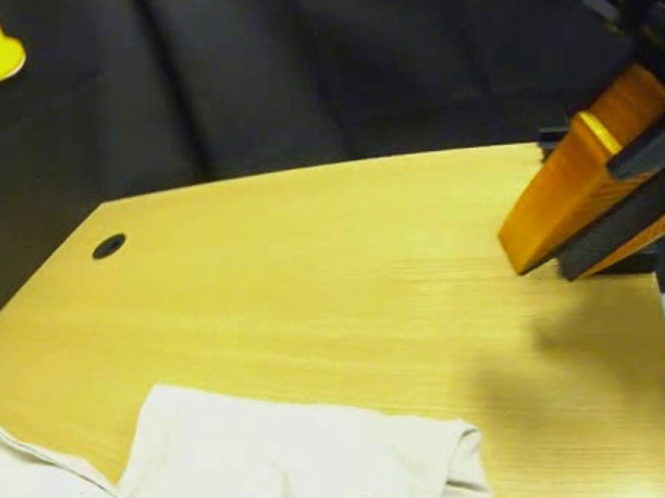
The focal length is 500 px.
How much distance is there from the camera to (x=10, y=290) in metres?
0.531

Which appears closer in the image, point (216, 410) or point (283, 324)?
point (216, 410)

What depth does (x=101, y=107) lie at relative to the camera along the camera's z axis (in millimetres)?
710

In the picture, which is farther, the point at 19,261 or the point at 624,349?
the point at 19,261

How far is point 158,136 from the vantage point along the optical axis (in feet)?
2.721

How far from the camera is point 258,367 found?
325 mm

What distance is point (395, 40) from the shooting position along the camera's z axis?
72.4cm

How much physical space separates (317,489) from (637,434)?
168 millimetres

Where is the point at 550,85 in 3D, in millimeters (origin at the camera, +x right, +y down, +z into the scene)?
(384, -321, 754)

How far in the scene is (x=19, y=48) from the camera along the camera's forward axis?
0.515 metres

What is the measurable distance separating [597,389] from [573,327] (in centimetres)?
6.3

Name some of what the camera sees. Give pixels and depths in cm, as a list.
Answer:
- bench (337, 282): 41.2 cm

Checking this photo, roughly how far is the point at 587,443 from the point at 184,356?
0.939 feet

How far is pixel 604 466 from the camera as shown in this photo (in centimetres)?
19.3

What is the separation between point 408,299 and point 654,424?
211 millimetres

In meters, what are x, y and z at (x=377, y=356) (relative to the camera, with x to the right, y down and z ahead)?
(0.031, 0.079, 0.316)

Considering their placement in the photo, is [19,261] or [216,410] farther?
[19,261]

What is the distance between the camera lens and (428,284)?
38.3cm
